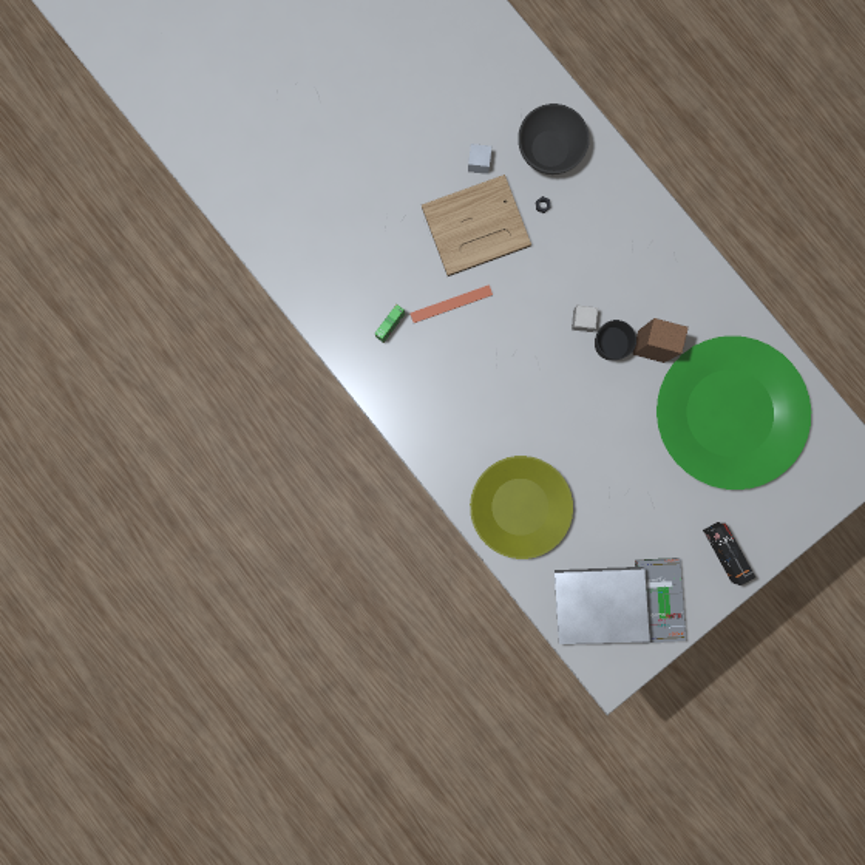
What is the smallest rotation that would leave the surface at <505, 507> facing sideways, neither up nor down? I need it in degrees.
90 degrees
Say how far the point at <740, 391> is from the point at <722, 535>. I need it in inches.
8 inches
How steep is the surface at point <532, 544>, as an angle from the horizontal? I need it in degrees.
31 degrees
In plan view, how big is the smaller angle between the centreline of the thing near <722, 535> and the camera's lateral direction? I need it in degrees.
62 degrees
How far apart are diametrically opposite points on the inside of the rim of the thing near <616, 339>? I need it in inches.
2 inches
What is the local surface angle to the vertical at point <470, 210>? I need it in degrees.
89 degrees
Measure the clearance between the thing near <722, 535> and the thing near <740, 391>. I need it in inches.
2 inches
